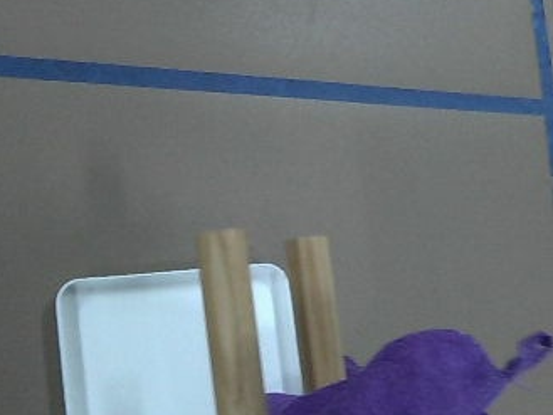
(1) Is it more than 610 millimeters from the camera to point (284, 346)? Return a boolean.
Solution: false
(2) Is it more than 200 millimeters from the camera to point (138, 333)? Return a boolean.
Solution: true
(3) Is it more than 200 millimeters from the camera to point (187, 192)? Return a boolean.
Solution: true
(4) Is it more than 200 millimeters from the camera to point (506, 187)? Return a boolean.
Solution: true
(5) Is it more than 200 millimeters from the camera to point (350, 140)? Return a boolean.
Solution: true
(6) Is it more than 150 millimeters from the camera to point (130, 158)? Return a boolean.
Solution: true
